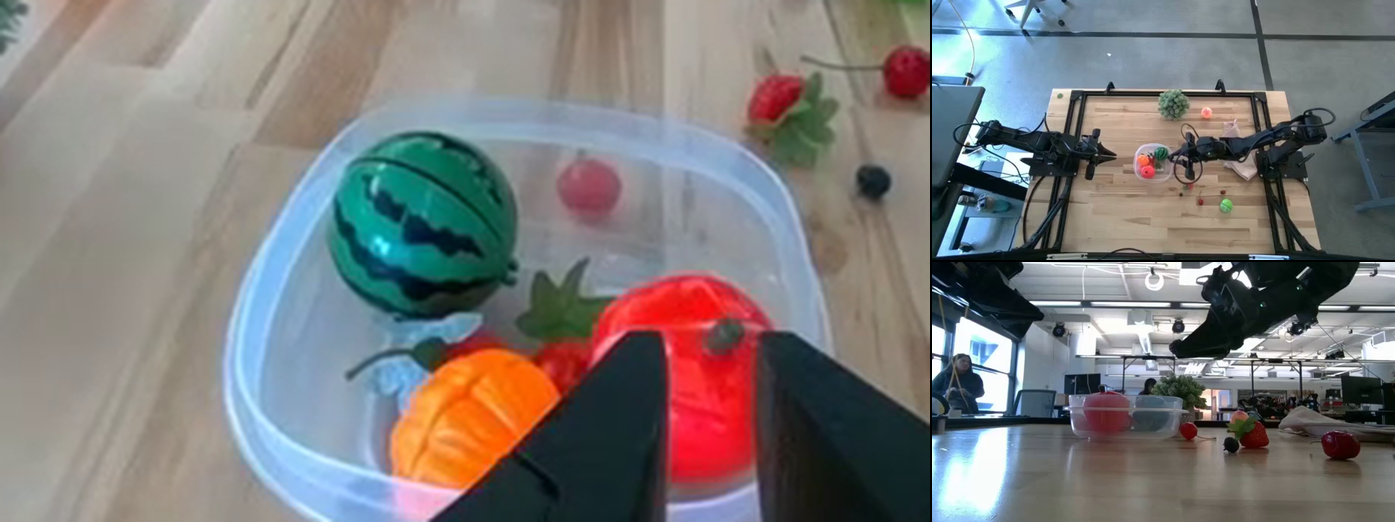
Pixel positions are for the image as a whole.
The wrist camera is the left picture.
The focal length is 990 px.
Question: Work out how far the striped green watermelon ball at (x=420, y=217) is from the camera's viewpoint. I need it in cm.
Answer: About 32.0 cm.

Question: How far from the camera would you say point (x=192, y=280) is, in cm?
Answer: About 37.3 cm.

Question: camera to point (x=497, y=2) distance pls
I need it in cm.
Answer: About 51.7 cm.

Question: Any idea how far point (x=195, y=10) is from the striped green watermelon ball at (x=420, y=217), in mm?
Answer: About 244 mm.

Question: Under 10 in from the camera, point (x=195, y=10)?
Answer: No.

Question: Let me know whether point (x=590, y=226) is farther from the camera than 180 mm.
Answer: Yes.

